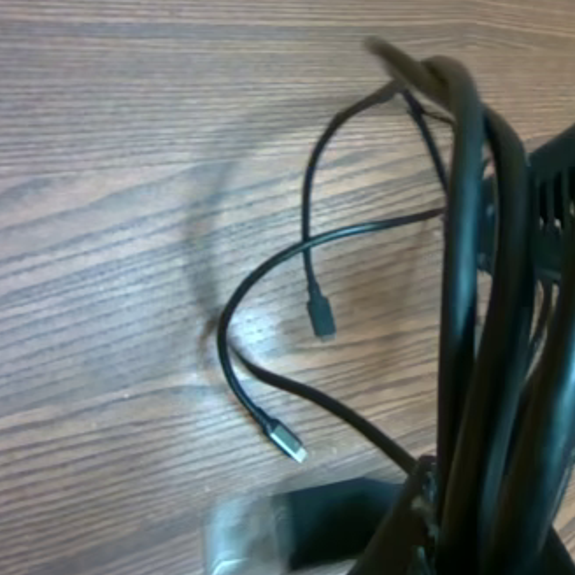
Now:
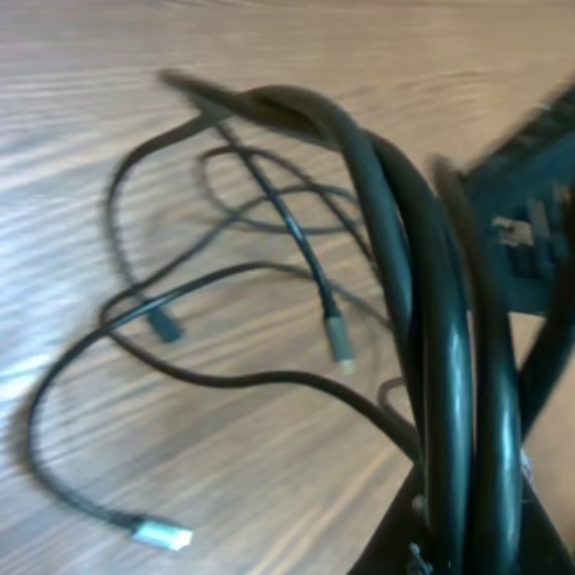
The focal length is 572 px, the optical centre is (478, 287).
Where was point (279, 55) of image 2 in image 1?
[552, 95]
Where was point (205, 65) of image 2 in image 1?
[491, 101]
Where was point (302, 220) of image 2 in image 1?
hidden
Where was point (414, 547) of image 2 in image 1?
on the gripper
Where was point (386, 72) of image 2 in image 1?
out of view
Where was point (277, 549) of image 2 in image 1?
hidden
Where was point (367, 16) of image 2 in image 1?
out of view
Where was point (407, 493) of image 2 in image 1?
on the gripper
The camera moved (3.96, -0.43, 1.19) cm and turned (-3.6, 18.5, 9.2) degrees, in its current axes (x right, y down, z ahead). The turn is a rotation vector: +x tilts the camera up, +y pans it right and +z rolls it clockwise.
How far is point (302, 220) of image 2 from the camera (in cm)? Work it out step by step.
Match in image 1: hidden, so can't triangulate
Estimated depth ≈ 43.9 cm
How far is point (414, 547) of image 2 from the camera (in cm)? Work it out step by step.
Match in image 1: it moves with the camera, so can't triangulate
Estimated depth ≈ 6.5 cm
